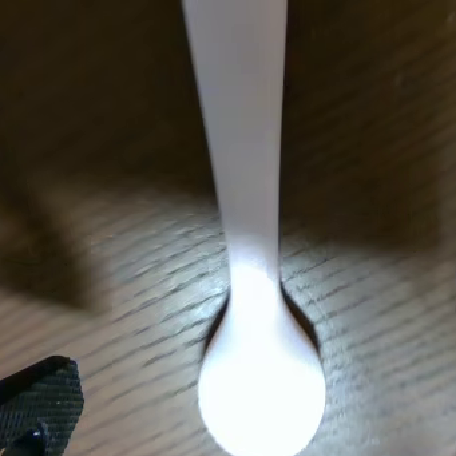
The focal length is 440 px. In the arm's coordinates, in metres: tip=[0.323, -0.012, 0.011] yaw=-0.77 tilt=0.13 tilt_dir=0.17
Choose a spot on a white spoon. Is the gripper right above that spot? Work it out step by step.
White spoon: pixel (261, 385)
Where the gripper would land: (273, 347)
Offset right in the image ≈ -0.003 m
Offset up in the image ≈ -0.013 m
Image right, in the arm's axes = (cos(yaw), sin(yaw)) = (cos(-0.77), sin(-0.77)) = (0.718, -0.696)
Image up, in the arm's axes = (-sin(yaw), cos(yaw)) = (0.696, 0.718)
Move = offset right × image right + offset up × image up = -0.003 × (0.718, -0.696) + (-0.013) × (0.696, 0.718) = (-0.011, -0.007) m
Goal = tip + move = (0.323, -0.012) + (-0.011, -0.007) = (0.312, -0.019) m
Length of the move = √((-0.011)² + (-0.007)²) = 0.013 m
Lined up (within 0.02 m)? 0.013 < 0.02, so yes
